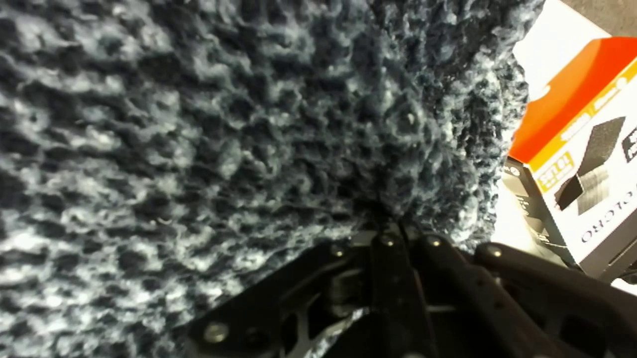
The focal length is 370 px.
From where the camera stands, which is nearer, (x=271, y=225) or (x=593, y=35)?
(x=271, y=225)

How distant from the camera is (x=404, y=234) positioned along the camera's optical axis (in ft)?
0.435

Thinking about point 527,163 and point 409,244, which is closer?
point 409,244

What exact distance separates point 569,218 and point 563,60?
0.498 ft

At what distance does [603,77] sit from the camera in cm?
31.9

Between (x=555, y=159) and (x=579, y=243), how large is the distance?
110 millimetres

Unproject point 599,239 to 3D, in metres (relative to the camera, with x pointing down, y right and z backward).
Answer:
(0.061, 0.286, -0.373)

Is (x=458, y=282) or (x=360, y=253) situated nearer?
(x=458, y=282)

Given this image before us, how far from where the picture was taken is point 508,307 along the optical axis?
87mm

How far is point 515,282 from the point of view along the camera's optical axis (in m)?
0.109

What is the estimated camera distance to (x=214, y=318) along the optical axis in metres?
0.090

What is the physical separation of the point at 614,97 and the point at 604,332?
311 millimetres

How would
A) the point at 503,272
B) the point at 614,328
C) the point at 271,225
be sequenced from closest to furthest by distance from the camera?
the point at 614,328 < the point at 503,272 < the point at 271,225

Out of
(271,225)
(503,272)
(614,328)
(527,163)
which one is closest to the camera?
(614,328)

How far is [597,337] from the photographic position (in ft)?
0.308

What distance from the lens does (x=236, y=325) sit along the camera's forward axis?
0.289 ft

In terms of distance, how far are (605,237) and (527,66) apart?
0.642 ft

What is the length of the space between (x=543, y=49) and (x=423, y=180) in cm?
29.8

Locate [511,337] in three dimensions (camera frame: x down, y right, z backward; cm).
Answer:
(3.3, 3.9, -7.5)

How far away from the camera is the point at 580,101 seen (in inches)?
12.55

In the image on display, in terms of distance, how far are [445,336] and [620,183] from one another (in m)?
0.377

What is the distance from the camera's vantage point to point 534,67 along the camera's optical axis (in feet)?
1.130

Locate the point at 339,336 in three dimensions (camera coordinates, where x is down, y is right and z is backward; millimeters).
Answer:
(38, 5, -89)
